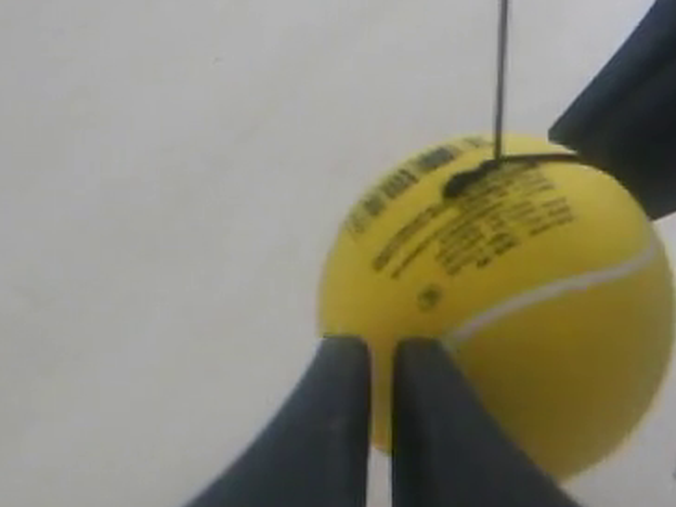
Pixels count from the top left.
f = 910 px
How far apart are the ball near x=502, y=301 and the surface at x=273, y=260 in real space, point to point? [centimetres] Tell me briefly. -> approx 25 cm
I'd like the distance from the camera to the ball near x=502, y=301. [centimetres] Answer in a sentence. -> That's 12 cm.
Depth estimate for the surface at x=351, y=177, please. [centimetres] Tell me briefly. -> Around 40 cm.
